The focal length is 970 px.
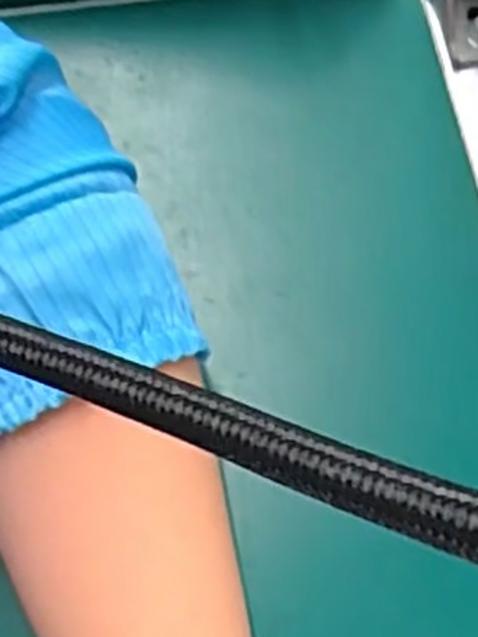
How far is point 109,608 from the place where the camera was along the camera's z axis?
0.289m

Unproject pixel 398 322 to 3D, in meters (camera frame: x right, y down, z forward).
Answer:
(0.063, 0.002, 0.374)

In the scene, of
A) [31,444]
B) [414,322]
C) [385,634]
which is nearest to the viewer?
[31,444]

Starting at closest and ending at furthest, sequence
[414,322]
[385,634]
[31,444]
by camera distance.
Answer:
[31,444]
[385,634]
[414,322]

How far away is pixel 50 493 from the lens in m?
0.295

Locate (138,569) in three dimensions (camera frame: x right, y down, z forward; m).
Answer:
(-0.029, 0.075, 0.294)

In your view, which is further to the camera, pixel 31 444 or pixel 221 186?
pixel 221 186

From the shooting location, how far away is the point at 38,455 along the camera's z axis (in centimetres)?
29.5

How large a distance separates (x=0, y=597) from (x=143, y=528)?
7.7 centimetres

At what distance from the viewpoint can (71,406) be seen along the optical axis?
29.5cm

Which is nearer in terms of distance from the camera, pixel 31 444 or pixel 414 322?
pixel 31 444

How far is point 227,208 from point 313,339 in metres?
0.064

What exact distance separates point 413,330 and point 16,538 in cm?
16.4

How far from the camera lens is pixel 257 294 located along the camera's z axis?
1.250 feet

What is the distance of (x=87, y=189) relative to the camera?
1.061ft

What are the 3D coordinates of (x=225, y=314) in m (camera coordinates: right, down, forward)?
(-0.004, -0.001, 0.378)

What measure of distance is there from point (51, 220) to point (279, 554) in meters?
0.139

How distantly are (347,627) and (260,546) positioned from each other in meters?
0.042

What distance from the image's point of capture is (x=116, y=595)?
0.291m

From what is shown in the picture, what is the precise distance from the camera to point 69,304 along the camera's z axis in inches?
11.91

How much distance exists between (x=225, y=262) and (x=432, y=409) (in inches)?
3.89

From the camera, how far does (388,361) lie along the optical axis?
0.368 m

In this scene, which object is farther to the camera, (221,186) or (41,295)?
(221,186)
